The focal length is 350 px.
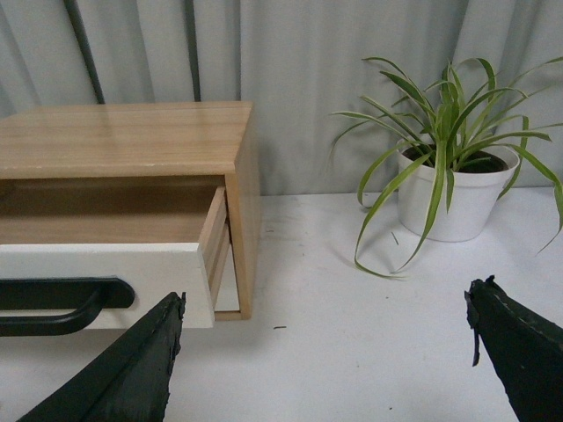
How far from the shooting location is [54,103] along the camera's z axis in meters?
0.60

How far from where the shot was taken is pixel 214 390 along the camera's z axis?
0.36 metres

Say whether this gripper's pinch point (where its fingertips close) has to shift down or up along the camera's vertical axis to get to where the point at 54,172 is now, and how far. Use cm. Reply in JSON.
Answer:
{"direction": "up", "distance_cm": 6.3}

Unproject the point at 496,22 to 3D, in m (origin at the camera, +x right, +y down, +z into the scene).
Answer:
(0.329, -0.296, 0.532)

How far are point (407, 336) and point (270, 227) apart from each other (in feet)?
1.00

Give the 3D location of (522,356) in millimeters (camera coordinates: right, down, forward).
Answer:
(55, 33, 80)

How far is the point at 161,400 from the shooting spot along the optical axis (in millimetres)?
87

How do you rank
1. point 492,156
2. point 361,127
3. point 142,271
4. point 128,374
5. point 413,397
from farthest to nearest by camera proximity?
point 361,127
point 492,156
point 413,397
point 142,271
point 128,374

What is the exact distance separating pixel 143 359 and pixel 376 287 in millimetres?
448

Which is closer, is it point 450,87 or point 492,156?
point 450,87

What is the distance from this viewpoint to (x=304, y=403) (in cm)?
34.7

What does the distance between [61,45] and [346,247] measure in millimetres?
556

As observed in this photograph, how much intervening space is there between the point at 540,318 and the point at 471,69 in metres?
0.61

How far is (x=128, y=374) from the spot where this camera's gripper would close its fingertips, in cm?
5.0

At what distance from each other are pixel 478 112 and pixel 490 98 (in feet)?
0.09

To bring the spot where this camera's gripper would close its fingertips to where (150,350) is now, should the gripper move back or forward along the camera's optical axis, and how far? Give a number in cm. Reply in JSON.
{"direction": "back", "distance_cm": 2.0}

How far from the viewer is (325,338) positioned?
1.364 ft

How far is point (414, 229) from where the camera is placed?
594 millimetres

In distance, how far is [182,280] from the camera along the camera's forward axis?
0.25m

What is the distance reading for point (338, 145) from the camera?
668 millimetres

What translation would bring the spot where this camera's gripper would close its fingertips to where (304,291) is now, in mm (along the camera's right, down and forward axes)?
(24, 83, 385)

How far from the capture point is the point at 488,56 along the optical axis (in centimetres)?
56.0

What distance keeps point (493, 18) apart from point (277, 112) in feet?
1.19

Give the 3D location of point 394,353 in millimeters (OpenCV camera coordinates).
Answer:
(127, 157, 394)

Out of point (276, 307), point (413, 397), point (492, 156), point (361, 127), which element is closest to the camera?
point (413, 397)

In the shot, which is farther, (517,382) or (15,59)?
(15,59)

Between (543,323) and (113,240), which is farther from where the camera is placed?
(113,240)
